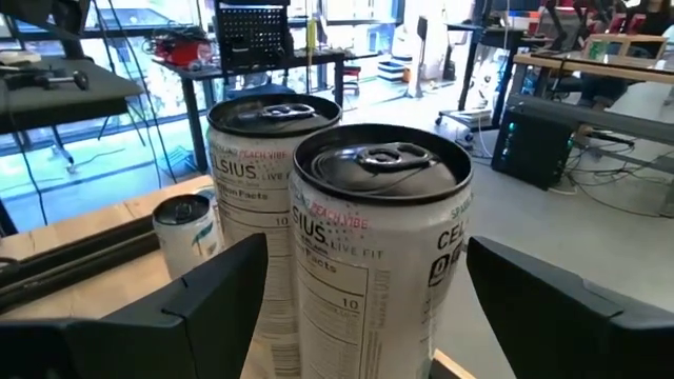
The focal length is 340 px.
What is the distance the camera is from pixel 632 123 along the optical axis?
7.099ft

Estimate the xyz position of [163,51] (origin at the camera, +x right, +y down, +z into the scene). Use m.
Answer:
(-1.211, -0.933, 2.275)

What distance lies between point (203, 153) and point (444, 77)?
10.640 feet

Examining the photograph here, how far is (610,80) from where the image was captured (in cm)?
238.5

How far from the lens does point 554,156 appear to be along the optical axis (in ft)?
8.04

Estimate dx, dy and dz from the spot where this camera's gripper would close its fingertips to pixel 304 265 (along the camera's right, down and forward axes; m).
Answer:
(-0.023, 0.006, 0.002)

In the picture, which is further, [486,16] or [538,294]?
[486,16]

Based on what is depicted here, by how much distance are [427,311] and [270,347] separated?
0.11 metres

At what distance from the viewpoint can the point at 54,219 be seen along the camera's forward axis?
6.747ft

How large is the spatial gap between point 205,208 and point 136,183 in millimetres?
2542

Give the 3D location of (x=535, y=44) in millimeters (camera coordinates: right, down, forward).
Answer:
(1608, -1221, 2848)

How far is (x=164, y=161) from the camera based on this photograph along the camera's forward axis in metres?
2.79

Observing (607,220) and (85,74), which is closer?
(85,74)

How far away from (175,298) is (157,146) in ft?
11.13

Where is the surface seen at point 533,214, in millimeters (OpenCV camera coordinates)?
(1247, 161, 2241)

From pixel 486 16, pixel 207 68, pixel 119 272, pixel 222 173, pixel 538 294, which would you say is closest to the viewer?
pixel 538 294

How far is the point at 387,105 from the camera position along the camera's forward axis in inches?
161.59

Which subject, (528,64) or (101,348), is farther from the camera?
(528,64)

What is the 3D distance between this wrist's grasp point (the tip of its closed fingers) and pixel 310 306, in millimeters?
32

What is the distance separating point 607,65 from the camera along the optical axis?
2.26 m

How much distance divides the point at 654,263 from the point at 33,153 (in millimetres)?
4459

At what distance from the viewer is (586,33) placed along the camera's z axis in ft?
8.85

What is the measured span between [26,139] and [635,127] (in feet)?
14.73

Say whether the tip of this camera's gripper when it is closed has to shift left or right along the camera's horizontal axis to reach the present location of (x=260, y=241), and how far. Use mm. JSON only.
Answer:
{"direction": "left", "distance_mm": 34}

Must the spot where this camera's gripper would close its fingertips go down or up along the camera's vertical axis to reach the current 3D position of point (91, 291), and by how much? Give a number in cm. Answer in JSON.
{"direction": "down", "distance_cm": 11.5}

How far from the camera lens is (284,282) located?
0.515 ft

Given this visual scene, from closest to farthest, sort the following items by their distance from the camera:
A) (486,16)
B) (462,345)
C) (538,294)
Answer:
(538,294), (462,345), (486,16)
